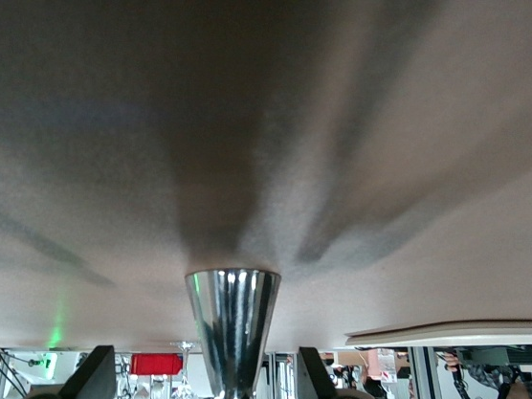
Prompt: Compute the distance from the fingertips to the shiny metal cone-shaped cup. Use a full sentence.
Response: The straight-line distance between the gripper tips and the shiny metal cone-shaped cup is 4.7 cm.

